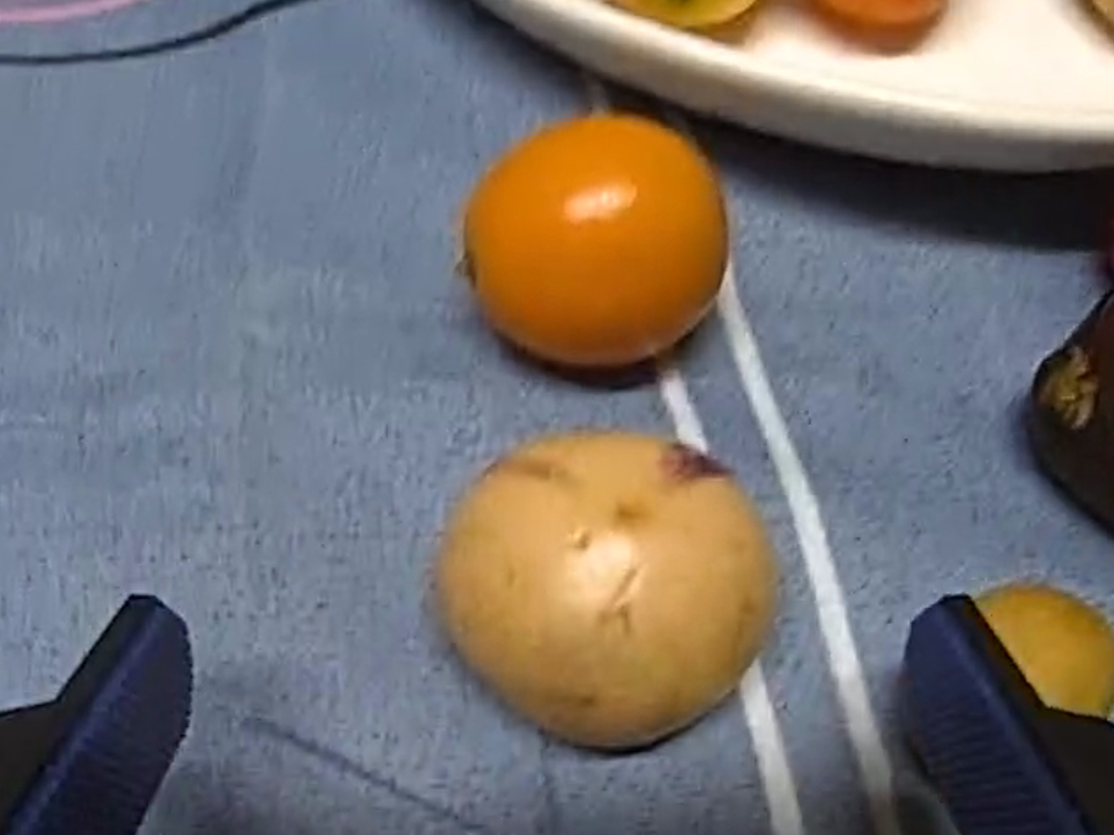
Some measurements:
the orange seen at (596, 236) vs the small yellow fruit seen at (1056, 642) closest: The small yellow fruit.
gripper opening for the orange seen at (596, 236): 37 millimetres.
